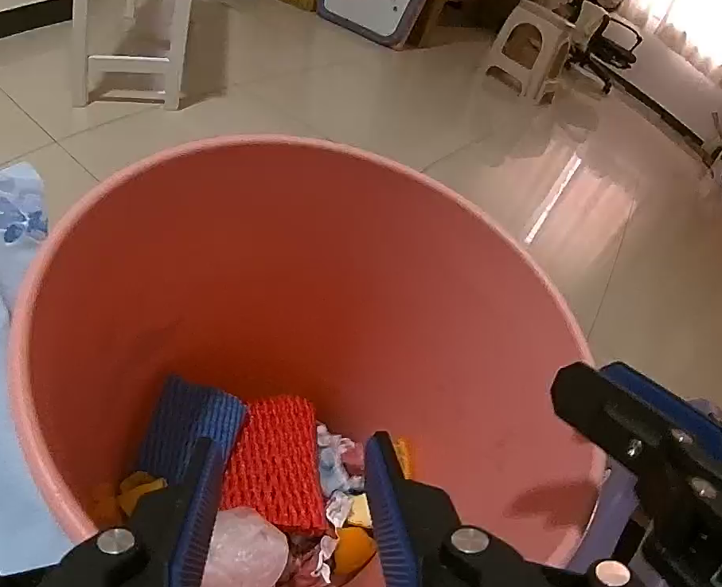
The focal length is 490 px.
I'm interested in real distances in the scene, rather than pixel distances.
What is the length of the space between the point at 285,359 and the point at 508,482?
17.1 cm

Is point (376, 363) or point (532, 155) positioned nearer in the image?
point (376, 363)

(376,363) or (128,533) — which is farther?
(376,363)

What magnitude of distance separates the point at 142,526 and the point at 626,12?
502.3cm

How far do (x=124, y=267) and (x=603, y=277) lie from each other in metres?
1.447

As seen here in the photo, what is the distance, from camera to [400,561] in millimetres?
78

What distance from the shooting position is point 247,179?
0.222 metres

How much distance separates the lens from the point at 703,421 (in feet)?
0.396

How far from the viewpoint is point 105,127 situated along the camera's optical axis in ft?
3.434

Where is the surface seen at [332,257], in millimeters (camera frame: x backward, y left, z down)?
(-268, 16, -20)

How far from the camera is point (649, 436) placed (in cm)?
10.9

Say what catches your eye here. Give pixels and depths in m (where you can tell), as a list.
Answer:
- red foam net [275, 467]
- blue foam net [187, 420]
- clear plastic wrapper [247, 553]
- pink bucket [290, 275]: 0.273 m

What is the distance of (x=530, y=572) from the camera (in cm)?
6.8

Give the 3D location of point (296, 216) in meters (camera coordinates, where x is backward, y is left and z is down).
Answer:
(-0.247, 0.032, -0.040)

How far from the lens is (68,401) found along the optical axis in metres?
0.148

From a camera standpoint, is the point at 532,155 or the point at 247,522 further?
the point at 532,155

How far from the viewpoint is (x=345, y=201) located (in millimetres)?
246

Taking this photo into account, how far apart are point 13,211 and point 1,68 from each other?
58.88 inches
